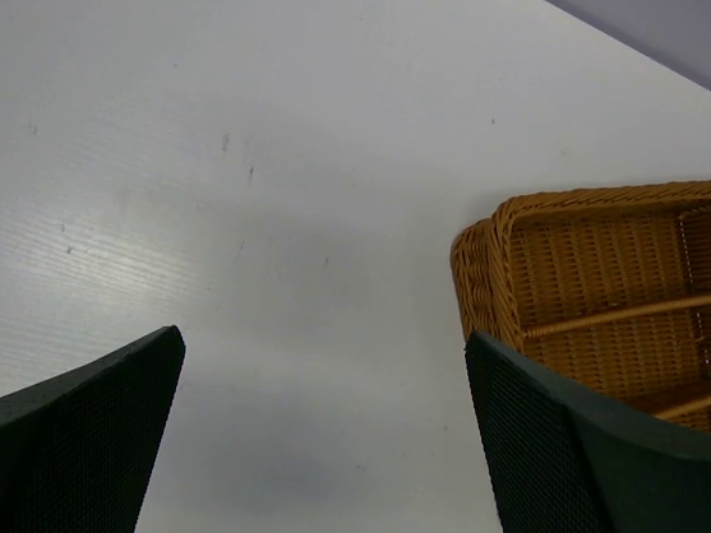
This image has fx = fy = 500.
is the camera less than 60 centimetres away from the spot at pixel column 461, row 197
Yes

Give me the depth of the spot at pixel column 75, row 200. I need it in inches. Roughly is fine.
13 inches

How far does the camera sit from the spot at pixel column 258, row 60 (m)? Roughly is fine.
0.37 metres

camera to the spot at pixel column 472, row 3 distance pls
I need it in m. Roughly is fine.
0.45 metres

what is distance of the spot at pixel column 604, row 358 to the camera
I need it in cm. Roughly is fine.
45 centimetres

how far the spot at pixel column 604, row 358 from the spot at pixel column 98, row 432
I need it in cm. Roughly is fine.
45 centimetres

